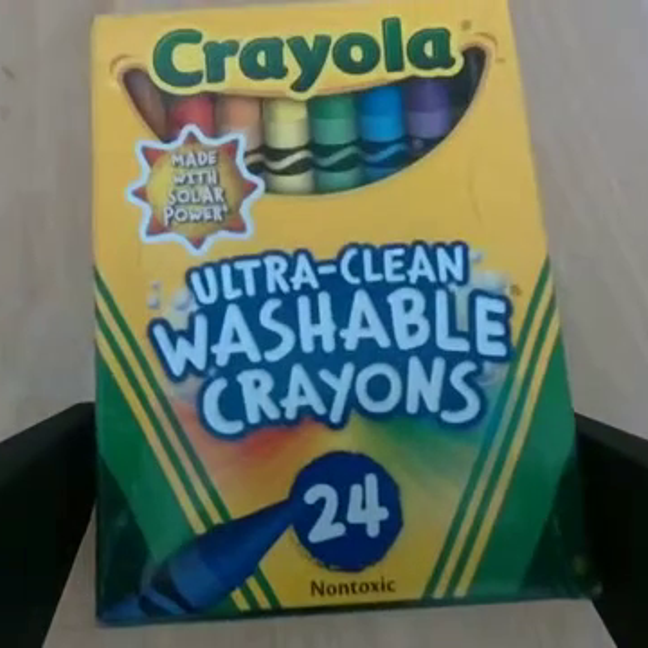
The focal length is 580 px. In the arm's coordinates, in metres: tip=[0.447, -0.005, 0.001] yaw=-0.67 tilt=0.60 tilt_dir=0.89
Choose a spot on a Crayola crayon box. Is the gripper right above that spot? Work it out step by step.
Crayola crayon box: at (335, 414)
Going straight down, the gripper lands at: (315, 430)
Gap right in the image: about 0.000 m
Gap up in the image: about 0.000 m
Image right, in the arm's axes = (cos(yaw), sin(yaw)) = (cos(-0.67), sin(-0.67)) = (0.784, -0.621)
Image up, in the arm's axes = (-sin(yaw), cos(yaw)) = (0.621, 0.784)
Move = gap right * image right + gap up * image up = 0.000 * (0.784, -0.621) + 0.000 * (0.621, 0.784) = (0.000, 0.000) m
New position = tip + move = (0.447, -0.005) + (0.000, 0.000) = (0.447, -0.005) m
Length of the move = sqrt(0.000^2 + 0.000^2) = 0.000 m
Lined up (within 0.02 m)? 0.000 < 0.02, so yes
